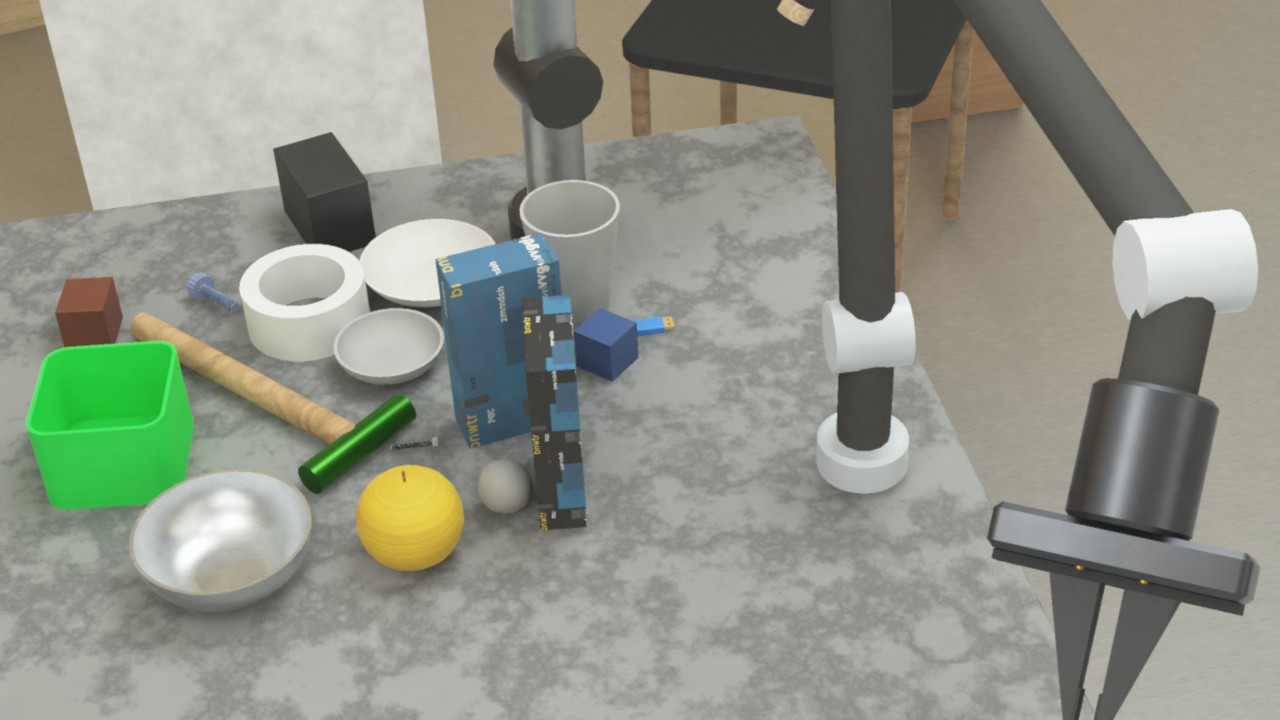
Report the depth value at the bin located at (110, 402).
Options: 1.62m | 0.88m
1.62m
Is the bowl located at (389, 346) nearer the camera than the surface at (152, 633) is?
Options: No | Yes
No
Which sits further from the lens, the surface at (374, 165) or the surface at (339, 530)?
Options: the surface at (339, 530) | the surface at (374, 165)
the surface at (374, 165)
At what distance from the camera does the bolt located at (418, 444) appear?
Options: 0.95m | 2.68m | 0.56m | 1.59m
1.59m
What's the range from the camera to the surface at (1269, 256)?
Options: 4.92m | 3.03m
3.03m
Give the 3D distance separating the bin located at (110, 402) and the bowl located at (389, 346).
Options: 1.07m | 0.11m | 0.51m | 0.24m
0.24m
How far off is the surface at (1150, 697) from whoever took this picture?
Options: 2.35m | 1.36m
2.35m
